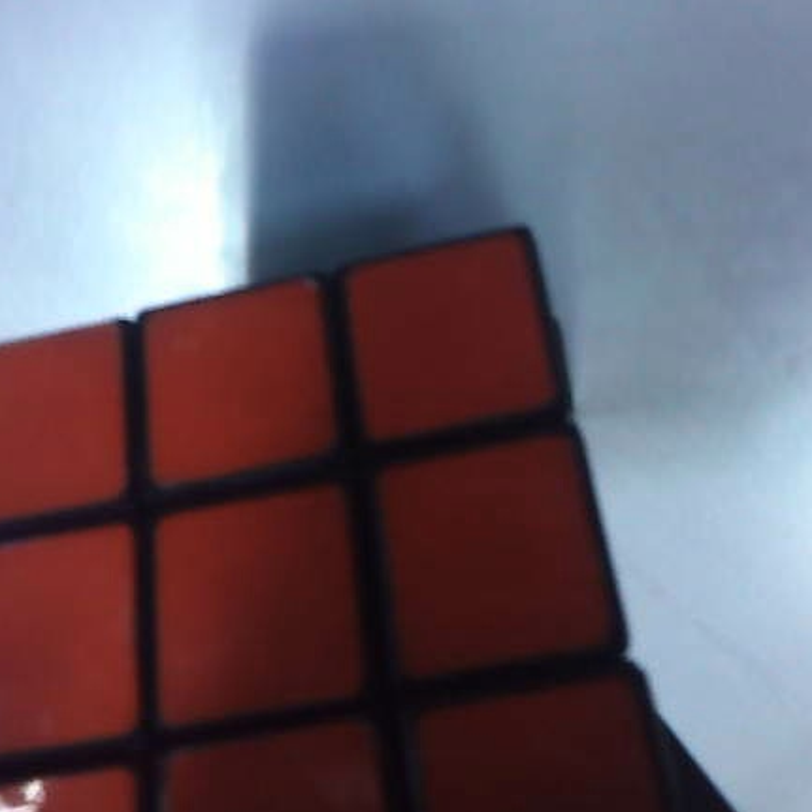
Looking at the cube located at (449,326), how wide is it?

~1.9 centimeters

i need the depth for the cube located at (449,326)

~8.1 centimeters

